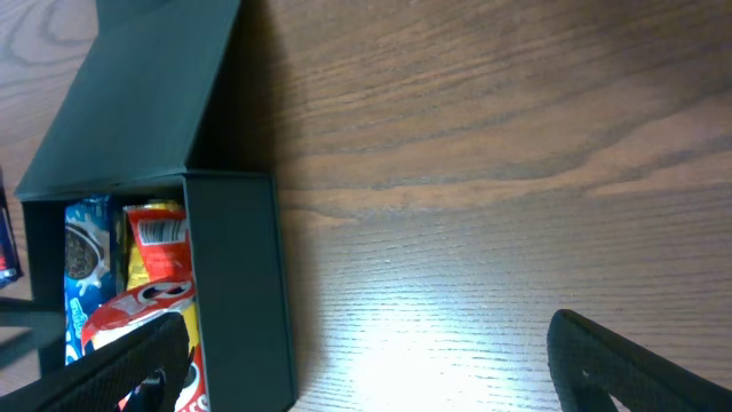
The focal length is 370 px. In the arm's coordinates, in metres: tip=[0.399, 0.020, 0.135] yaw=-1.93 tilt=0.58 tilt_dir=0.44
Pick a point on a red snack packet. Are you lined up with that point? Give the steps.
Red snack packet: pixel (158, 222)
Going straight down, the gripper lands at: (464, 253)
Error right in the image ~ -0.217 m
Error up in the image ~ 0.012 m
Image right, in the arm's axes = (cos(yaw), sin(yaw)) = (cos(-1.93), sin(-1.93)) = (-0.352, -0.936)
Image up, in the arm's axes = (-sin(yaw), cos(yaw)) = (0.936, -0.352)
Move = error right * image right + error up * image up = -0.217 * (-0.352, -0.936) + 0.012 * (0.936, -0.352) = (0.088, 0.199) m
Target = tip + move = (0.399, 0.020) + (0.088, 0.199) = (0.487, 0.219) m
Distance to move = sqrt(0.088**2 + 0.199**2) = 0.218 m
Lined up (within 0.02 m)? 0.218 >= 0.02, so no
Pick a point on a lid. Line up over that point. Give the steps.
Lid: pixel (120, 136)
Going straight down, the gripper lands at: (464, 253)
Error right in the image ~ -0.229 m
Error up in the image ~ 0.074 m
Image right, in the arm's axes = (cos(yaw), sin(yaw)) = (cos(-1.93), sin(-1.93)) = (-0.352, -0.936)
Image up, in the arm's axes = (-sin(yaw), cos(yaw)) = (0.936, -0.352)
Move = error right * image right + error up * image up = -0.229 * (-0.352, -0.936) + 0.074 * (0.936, -0.352) = (0.150, 0.188) m
Target = tip + move = (0.399, 0.020) + (0.150, 0.188) = (0.549, 0.208) m
Distance to move = sqrt(0.150**2 + 0.188**2) = 0.241 m
Lined up to begin with (within 0.02 m)? 0.241 >= 0.02, so no
